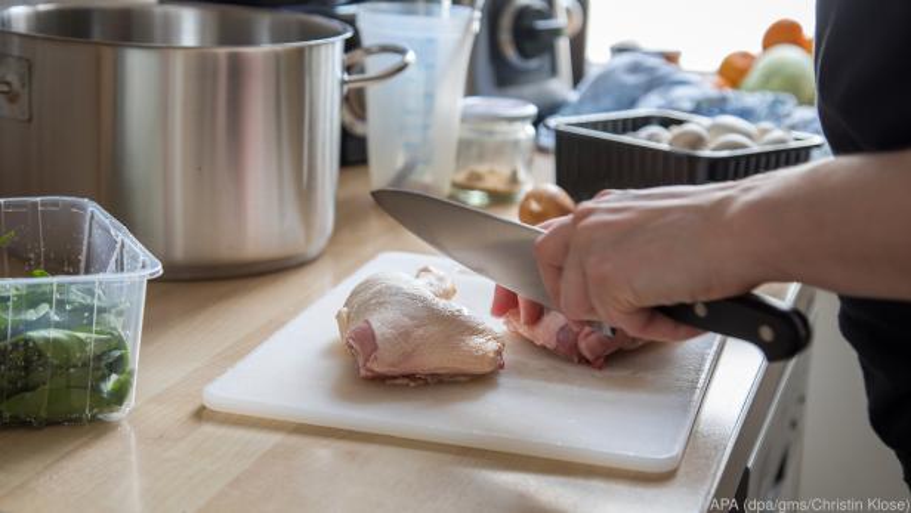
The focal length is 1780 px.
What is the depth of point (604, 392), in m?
1.319
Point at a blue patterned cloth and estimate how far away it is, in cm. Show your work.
Pixel: (678, 96)
Endpoints: (580, 87), (814, 108)
Size in pixels = √((814 - 580)² + (108 - 87)²) = 235 px
Physical size ≈ 26.0 cm
Distance = focal length × physical size / size in pixels = 1780 × 26.0 / 235 = 196.9 cm
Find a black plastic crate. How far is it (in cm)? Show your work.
Pixel: (648, 160)
Endpoints: (556, 154), (808, 157)
Size in pixels = √((808 - 556)² + (157 - 154)²) = 252 px
Physical size ≈ 23.6 cm
Distance = focal length × physical size / size in pixels = 1780 × 23.6 / 252 = 166.7 cm
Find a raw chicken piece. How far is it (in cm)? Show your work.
Pixel: (416, 330)
Endpoints: (340, 309), (502, 355)
Size in pixels = √((502 - 340)² + (355 - 309)²) = 168 px
Physical size ≈ 12.4 cm
Distance = focal length × physical size / size in pixels = 1780 × 12.4 / 168 = 131.4 cm
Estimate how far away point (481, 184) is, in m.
1.750
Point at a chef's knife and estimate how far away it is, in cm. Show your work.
Pixel: (522, 272)
Endpoints: (374, 198), (806, 343)
Size in pixels = √((806 - 374)² + (343 - 198)²) = 456 px
Physical size ≈ 34.3 cm
Distance = focal length × physical size / size in pixels = 1780 × 34.3 / 456 = 133.9 cm
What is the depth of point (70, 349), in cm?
120.6
